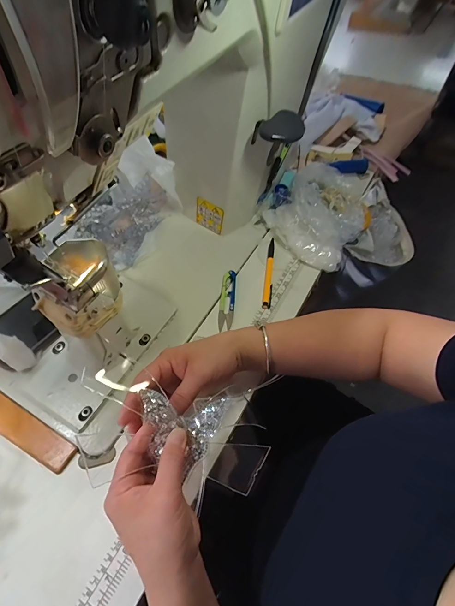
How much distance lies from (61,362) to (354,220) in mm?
457

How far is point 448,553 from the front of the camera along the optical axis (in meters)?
0.18

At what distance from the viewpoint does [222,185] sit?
46.2 centimetres

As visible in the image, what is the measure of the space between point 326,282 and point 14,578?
1.932 feet

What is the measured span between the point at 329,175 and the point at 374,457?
433mm

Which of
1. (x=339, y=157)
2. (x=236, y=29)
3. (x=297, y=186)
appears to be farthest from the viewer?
(x=339, y=157)

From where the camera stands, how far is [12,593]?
309mm

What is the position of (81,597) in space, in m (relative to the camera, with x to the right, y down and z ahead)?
(-0.139, 0.281, 0.306)

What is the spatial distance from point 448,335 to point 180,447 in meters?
0.28

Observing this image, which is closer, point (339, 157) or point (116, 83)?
point (116, 83)

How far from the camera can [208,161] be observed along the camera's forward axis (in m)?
0.44

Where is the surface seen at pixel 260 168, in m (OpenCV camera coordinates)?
(0.050, -0.201, 0.476)

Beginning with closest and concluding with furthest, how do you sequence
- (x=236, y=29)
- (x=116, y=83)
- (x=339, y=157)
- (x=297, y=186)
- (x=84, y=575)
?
(x=116, y=83) → (x=236, y=29) → (x=84, y=575) → (x=297, y=186) → (x=339, y=157)

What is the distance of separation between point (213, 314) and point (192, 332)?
0.04 m

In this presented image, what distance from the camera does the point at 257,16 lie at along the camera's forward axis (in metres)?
0.26

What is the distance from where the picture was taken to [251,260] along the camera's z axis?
0.52 meters

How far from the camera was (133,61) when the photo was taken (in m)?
0.17

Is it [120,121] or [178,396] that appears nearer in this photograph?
[120,121]

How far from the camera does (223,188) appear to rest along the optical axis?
46.5 cm

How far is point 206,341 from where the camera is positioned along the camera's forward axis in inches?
13.56

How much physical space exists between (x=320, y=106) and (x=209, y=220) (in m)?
0.40

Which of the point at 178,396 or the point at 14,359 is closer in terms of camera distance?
the point at 178,396

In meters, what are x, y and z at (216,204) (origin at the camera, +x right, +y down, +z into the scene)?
(-0.018, -0.154, 0.496)
